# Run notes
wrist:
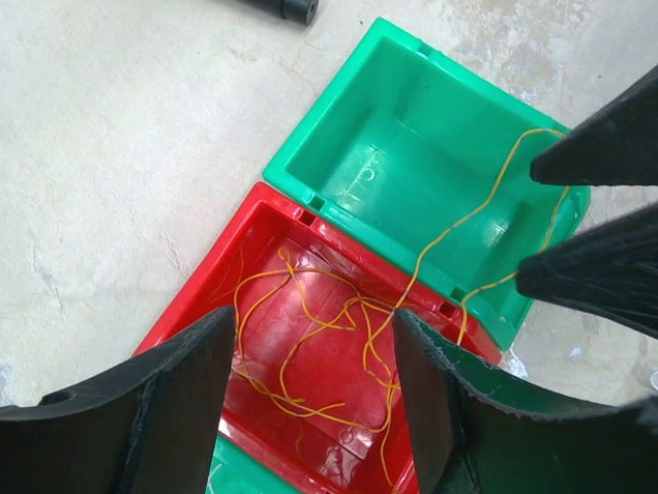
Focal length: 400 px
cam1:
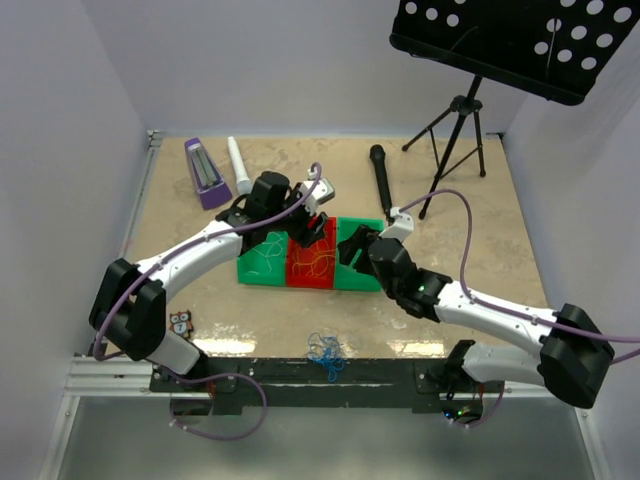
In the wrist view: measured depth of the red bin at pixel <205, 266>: 213 millimetres
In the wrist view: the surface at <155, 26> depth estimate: 324 millimetres
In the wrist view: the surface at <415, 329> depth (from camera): 117 millimetres
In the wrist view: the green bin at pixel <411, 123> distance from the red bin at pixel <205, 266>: 186 millimetres
